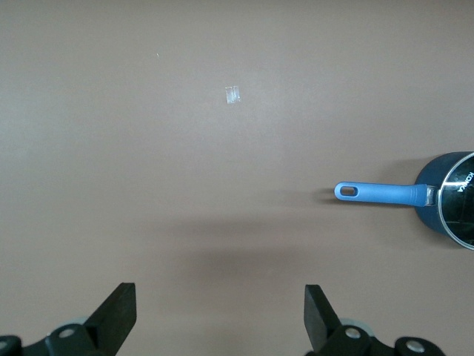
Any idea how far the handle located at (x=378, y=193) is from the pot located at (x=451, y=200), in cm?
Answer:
Roughly 12.4 cm
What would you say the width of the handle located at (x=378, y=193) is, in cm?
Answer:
Roughly 3.1 cm
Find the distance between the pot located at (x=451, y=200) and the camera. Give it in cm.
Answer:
Roughly 45.9 cm
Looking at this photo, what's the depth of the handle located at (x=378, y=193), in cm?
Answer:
Roughly 45.2 cm
